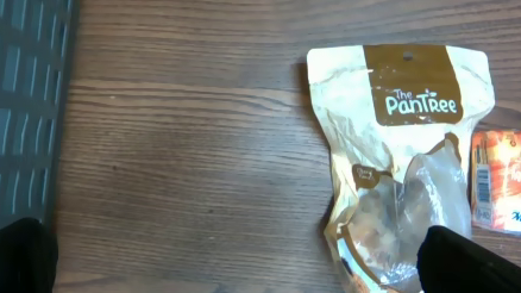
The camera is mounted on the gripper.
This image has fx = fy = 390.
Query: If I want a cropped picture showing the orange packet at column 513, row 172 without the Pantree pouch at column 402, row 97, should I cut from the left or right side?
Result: left
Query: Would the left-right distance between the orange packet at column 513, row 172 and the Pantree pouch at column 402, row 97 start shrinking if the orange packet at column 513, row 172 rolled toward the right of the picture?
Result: no
